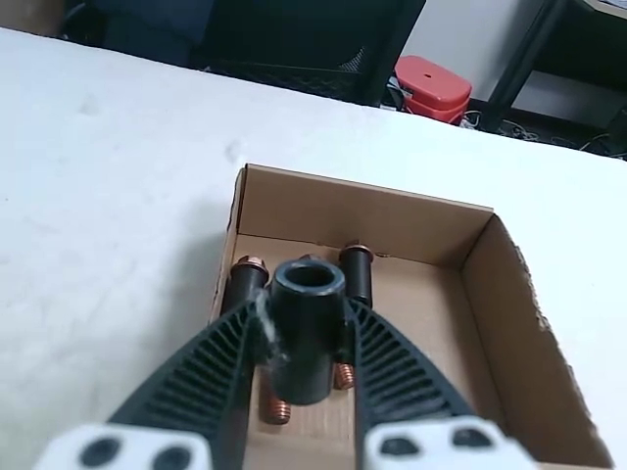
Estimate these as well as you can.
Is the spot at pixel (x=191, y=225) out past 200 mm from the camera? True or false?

true

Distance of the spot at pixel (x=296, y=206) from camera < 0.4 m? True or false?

true

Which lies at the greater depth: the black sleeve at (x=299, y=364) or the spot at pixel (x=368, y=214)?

the spot at pixel (x=368, y=214)

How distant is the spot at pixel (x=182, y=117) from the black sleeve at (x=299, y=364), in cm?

about 29.7 cm

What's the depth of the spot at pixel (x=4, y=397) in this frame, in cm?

about 18.3 cm

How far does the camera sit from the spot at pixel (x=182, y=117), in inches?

about 14.5 in

